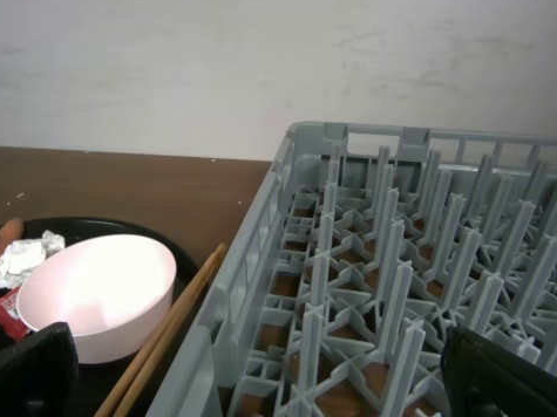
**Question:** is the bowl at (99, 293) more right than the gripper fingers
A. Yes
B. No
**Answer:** B. No

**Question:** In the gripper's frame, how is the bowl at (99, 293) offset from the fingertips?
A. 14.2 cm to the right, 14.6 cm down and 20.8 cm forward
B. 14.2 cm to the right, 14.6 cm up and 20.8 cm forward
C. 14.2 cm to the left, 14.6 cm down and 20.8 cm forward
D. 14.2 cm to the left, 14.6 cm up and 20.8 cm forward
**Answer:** C. 14.2 cm to the left, 14.6 cm down and 20.8 cm forward

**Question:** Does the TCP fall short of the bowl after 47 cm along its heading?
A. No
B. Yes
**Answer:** A. No

